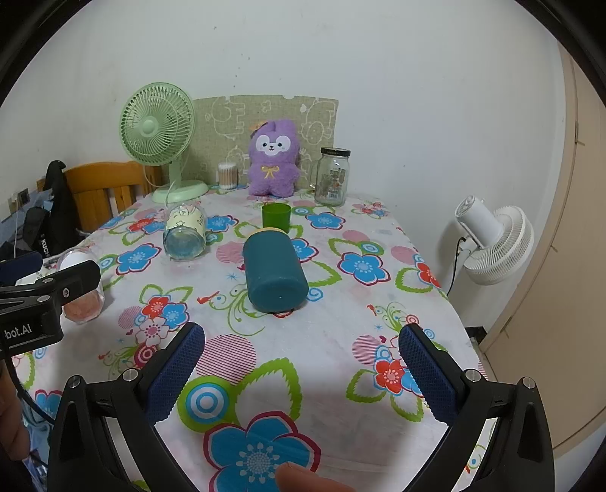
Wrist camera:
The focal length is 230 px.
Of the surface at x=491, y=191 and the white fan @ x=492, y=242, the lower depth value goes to the white fan @ x=492, y=242.
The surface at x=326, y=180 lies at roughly 54.2 centimeters from the camera.
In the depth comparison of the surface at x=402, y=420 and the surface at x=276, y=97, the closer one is the surface at x=402, y=420.
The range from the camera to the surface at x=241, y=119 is 58.8 centimeters.
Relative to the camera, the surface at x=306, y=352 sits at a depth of 21.5 centimeters.
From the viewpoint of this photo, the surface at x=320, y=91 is 53.8 centimeters away.
